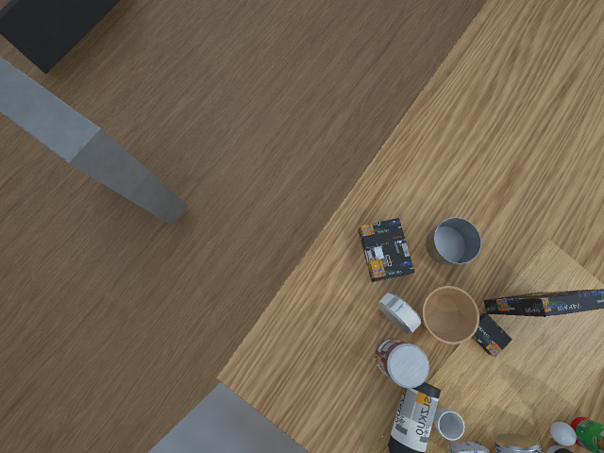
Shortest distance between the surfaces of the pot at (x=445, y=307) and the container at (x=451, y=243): 46 mm
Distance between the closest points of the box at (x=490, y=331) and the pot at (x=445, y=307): 13 mm
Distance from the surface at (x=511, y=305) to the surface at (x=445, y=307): 124 mm
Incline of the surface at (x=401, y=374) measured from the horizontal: 0 deg
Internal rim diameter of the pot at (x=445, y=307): 102 mm
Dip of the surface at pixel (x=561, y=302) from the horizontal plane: 0 deg
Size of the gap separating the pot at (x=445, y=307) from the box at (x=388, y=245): 48 mm
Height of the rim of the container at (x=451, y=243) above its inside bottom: 59 mm
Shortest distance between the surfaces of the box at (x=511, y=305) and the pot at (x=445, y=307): 43 mm
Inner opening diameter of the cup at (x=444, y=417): 45 mm
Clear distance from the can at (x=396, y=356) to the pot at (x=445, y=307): 43 mm
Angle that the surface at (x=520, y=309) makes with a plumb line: 0 deg
